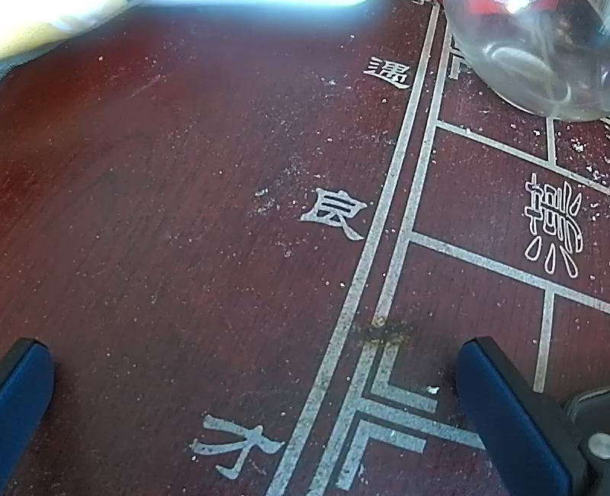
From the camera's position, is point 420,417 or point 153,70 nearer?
point 420,417

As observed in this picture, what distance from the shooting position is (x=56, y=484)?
0.085 meters

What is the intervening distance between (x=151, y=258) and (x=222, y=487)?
60 millimetres

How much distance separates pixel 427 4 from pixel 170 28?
122mm

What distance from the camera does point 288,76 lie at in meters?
0.160

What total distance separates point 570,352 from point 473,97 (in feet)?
0.325

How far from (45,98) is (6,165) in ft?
0.107

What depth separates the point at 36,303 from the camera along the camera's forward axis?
10.7 centimetres

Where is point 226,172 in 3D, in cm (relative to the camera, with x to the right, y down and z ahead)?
(-2.2, -2.2, 13.4)

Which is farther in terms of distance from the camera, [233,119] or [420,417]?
[233,119]

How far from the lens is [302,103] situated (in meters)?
0.153

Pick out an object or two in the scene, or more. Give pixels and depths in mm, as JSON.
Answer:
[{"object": "dark red table", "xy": [134, 266], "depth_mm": 116}]

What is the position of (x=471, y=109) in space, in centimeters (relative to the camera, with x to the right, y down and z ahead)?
(6.2, -4.9, 16.1)

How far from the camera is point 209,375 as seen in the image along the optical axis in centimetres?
10.4

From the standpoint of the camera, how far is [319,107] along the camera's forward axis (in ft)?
0.502

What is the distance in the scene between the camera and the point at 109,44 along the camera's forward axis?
0.163m

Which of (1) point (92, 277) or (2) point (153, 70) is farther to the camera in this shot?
(2) point (153, 70)

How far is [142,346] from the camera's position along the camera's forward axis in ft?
0.345
